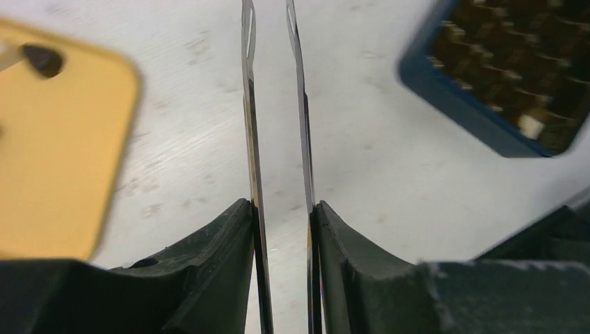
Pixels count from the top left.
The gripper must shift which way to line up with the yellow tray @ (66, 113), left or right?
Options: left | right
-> left
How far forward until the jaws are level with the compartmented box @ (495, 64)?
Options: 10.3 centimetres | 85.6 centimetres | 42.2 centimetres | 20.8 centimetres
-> 20.8 centimetres
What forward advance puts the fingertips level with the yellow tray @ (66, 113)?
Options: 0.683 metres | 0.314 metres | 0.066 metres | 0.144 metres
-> 0.144 metres
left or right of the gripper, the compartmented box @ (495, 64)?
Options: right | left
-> right
